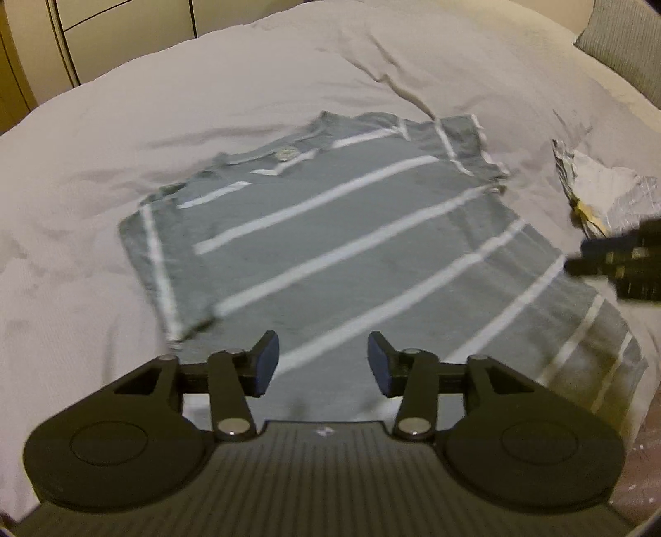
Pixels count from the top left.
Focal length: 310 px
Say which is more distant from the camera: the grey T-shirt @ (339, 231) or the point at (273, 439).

the grey T-shirt @ (339, 231)

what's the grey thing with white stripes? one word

Shirt

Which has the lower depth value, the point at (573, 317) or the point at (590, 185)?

the point at (573, 317)

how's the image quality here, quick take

Slightly soft and grainy, dim indoor light

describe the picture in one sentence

A black two-fingered gripper is over a bed where a grey shirt with white stripes is spread out on a pale sheet, with another dark gripper-like part poking in from the right.

